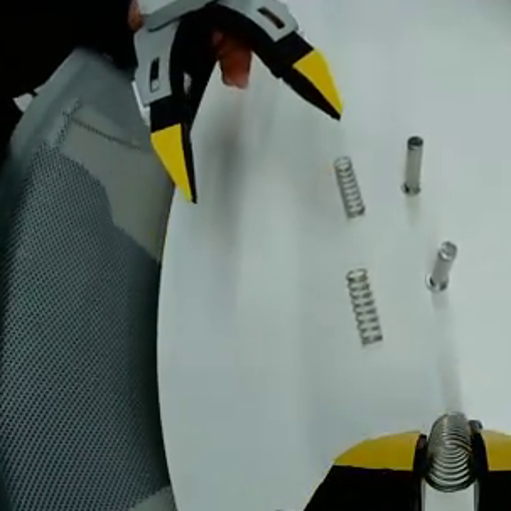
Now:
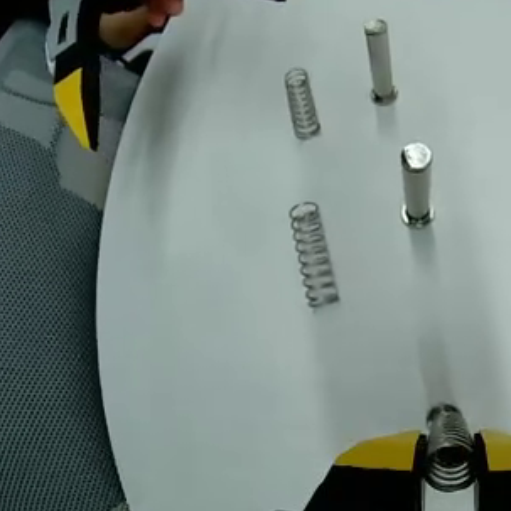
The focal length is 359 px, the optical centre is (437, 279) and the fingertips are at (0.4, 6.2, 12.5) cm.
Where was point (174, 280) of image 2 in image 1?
[243, 318]
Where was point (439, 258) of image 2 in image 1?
[452, 315]
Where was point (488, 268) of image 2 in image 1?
[486, 323]
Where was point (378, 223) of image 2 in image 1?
[409, 287]
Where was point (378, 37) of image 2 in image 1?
[416, 149]
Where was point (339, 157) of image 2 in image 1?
[380, 234]
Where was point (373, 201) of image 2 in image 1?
[405, 270]
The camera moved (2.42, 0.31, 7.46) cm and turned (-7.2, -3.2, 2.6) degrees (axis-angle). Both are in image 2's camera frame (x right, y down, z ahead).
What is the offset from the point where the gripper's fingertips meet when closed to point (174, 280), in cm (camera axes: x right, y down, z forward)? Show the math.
In image 1: (243, 318)
Lens distortion: too large to triangulate
Depth by eye: about 16.6 cm
Right of the camera: about -15.2 cm
Down from the camera: about 0.1 cm
From the fingertips = (right, down, depth) - fingertips = (-15.2, 0.1, 16.6) - (0.4, 6.2, 12.5) = (-15.6, -6.1, 4.1) cm
Would the fingertips close on that exact spot? no
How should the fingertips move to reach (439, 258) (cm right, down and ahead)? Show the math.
In image 1: (452, 315)
Lens distortion: small
With the camera's turn undone = (452, 315) rotated by (7.2, 3.2, -2.6) degrees = (473, 269)
Disparity in x = 473 - 439 = 34 px
Pixels from centre = 473 - 437 = 36 px
Depth = (focal length * move right - pixels from centre * move ahead) / disparity = (359 * 2.42 - 36 * 7.46) / 34 = (868.78 - 268.56) / 34 = 600.22 / 34 = 17.7 cm
Right of the camera = (x - centre x) * depth / focal length = (439 - 437) * 17.7 / 359 = 0.1 cm
Down from the camera = (y - centre y) * depth / focal length = (258 - 279) * 17.7 / 359 = -1.0 cm
From the fingertips = (right, down, depth) - fingertips = (0.1, -1.0, 17.7) - (0.4, 6.2, 12.5) = (-0.3, -7.2, 5.2) cm
Would the fingertips close on that exact spot? no
